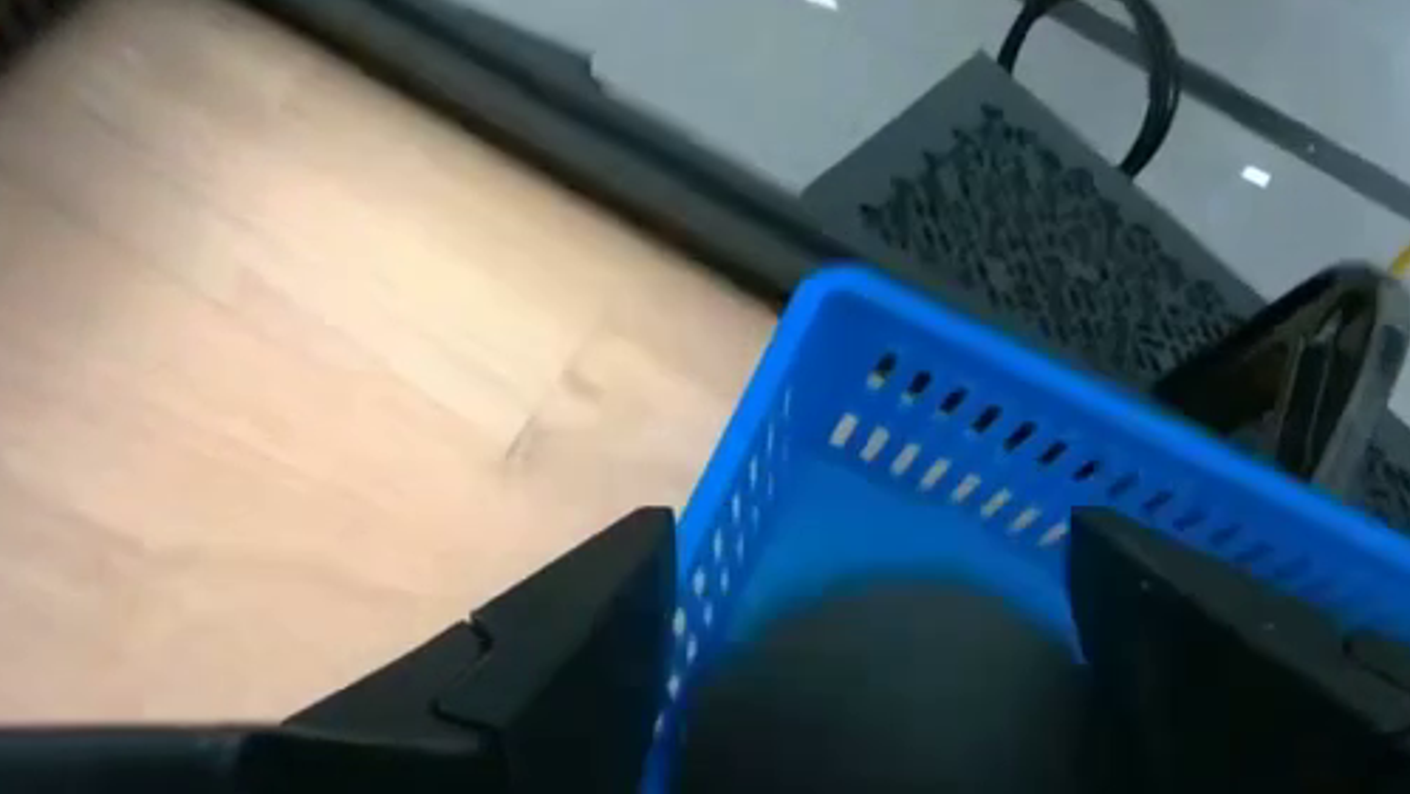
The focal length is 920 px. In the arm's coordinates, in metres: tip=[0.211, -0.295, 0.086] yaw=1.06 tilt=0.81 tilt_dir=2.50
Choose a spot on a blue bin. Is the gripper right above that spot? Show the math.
Blue bin: at (919, 447)
Going straight down, the gripper lands at: (770, 658)
Error right in the picture ≈ 0.026 m
Error up in the picture ≈ 0.039 m
Picture right, in the arm's axes = (cos(yaw), sin(yaw)) = (cos(1.06), sin(1.06)) = (0.489, 0.872)
Picture up, in the arm's axes = (-sin(yaw), cos(yaw)) = (-0.872, 0.489)
Move = error right × picture right + error up × picture up = 0.026 × (0.489, 0.872) + 0.039 × (-0.872, 0.489) = (-0.021, 0.042) m
Goal = tip + move = (0.211, -0.295) + (-0.021, 0.042) = (0.190, -0.253) m
Distance to move = √((-0.021)² + 0.042²) = 0.047 m
Lined up (within 0.02 m)? 0.047 ≥ 0.02, so no
